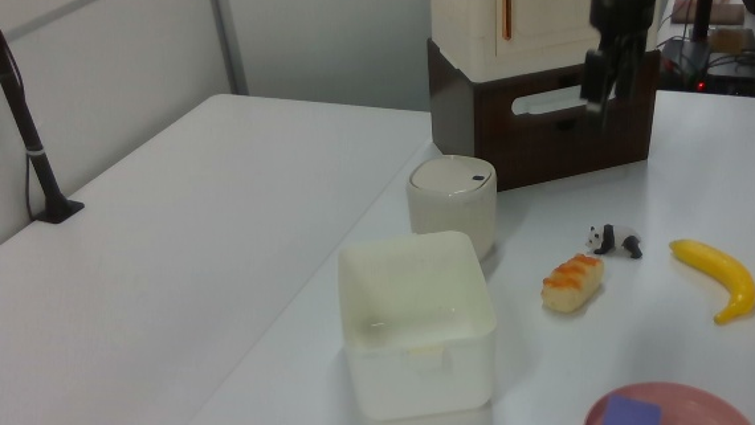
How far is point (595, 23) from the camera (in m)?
0.950
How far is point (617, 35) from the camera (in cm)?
94.0
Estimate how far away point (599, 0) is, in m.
0.931
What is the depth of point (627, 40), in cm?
97.7
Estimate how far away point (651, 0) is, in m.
0.923
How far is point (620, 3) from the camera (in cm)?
91.6
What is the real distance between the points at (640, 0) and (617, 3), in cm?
2.5
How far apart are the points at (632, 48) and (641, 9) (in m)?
0.069
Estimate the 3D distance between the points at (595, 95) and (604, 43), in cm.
6.1
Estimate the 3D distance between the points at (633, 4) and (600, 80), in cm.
8.9
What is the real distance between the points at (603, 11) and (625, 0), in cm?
2.9
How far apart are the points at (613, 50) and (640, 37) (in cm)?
9.9
